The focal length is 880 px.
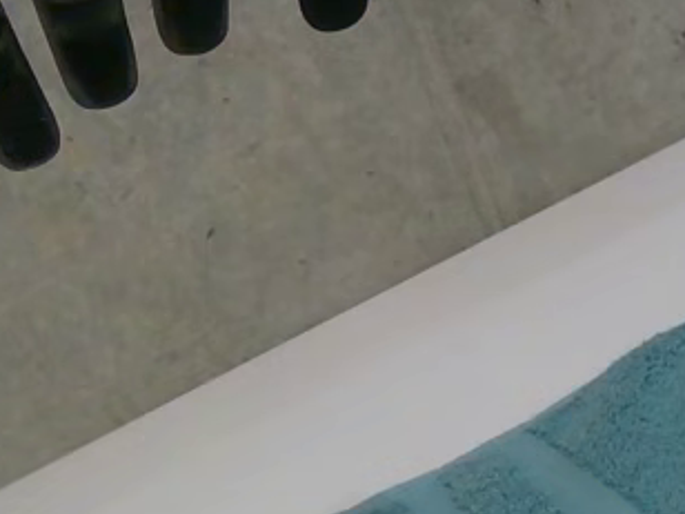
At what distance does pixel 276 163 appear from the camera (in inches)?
26.34

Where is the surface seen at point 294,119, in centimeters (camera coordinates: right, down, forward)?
(-3.6, -10.2, 66.9)

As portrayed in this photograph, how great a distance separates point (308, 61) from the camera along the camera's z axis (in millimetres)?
668

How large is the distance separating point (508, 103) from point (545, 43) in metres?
0.056

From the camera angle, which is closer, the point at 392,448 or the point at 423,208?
the point at 392,448

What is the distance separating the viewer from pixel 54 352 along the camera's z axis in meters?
0.643

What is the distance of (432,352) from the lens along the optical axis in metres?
0.514

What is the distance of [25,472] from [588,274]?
429mm

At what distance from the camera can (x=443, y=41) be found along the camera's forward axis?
2.266 ft

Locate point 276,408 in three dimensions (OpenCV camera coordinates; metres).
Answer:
(-0.041, 0.095, 0.539)

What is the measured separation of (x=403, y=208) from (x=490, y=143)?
87 mm

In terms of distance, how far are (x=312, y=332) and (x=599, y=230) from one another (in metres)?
0.225

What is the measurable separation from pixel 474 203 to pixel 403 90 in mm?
105

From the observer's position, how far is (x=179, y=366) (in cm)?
66.4

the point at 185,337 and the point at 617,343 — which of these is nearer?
the point at 617,343

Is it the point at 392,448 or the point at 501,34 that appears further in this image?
the point at 501,34

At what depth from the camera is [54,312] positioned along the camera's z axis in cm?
64.0

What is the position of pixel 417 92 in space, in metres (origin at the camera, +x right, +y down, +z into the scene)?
(0.058, -0.125, 0.690)

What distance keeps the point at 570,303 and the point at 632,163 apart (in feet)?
0.927

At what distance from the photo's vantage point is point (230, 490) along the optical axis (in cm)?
44.0

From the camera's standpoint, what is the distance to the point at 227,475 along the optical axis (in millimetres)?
465
